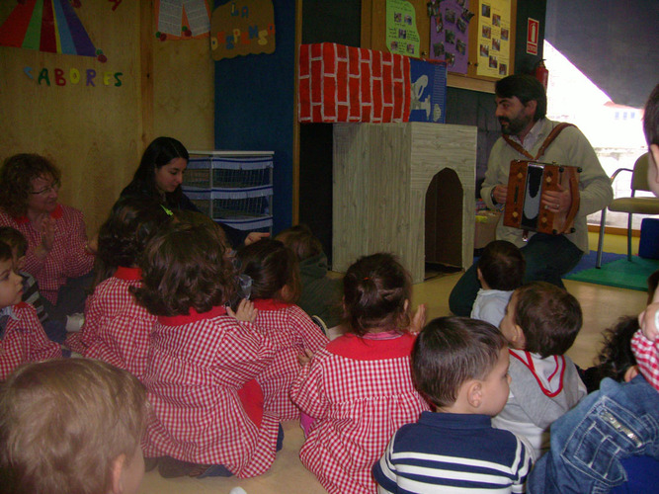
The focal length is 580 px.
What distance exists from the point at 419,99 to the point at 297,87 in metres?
1.41

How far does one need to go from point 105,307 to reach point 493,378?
158 cm

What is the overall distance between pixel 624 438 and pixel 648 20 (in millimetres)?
8604

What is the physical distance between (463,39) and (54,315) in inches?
194

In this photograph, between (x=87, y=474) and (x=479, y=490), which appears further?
(x=479, y=490)

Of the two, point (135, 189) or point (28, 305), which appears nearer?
point (28, 305)

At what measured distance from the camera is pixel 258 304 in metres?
2.33

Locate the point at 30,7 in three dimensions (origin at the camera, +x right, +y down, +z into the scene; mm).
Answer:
(-1760, -1408, 3412)

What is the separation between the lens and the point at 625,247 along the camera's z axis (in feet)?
23.4

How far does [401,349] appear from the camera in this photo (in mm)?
1800

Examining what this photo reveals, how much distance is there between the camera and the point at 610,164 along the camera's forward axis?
8.37 m

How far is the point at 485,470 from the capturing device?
4.13ft

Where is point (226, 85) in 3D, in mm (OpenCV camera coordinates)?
(-823, -1294, 4648)

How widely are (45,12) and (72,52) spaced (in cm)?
27

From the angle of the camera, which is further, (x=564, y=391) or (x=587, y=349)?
(x=587, y=349)

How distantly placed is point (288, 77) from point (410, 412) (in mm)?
3243

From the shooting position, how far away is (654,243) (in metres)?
6.24

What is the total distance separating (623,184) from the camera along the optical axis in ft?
27.0

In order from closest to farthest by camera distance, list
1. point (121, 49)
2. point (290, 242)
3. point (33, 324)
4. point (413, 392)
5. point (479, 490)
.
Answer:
point (479, 490), point (413, 392), point (33, 324), point (290, 242), point (121, 49)

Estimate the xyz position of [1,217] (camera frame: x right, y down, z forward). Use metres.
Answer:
(-1.63, -0.14, 2.88)

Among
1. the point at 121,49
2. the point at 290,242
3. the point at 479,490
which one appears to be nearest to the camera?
the point at 479,490

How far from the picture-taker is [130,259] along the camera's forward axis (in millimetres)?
2318

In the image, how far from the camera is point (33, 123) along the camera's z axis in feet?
11.7
